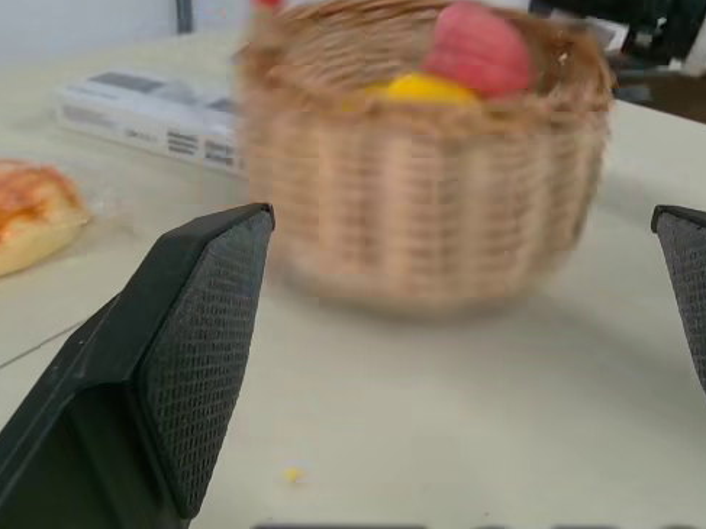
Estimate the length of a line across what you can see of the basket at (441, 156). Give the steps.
True span ~ 17.6 cm
Edge pixels: (241, 134), (601, 174)
Apparent span = sqrt((601 - 241)**2 + (174 - 134)**2) = 362 px
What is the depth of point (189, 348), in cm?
6.8
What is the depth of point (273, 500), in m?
0.21
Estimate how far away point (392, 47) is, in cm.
36.7
